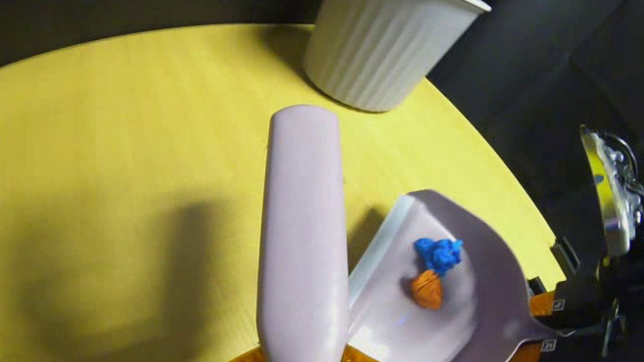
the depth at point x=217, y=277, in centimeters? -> 25.3 centimeters.
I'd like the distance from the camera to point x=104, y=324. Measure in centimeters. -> 18.8 centimeters.
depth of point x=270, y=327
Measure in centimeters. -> 9.6 centimeters.
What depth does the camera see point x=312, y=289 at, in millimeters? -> 103 millimeters.
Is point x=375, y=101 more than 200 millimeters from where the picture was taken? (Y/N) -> Y.
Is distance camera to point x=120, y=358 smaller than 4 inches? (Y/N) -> N.
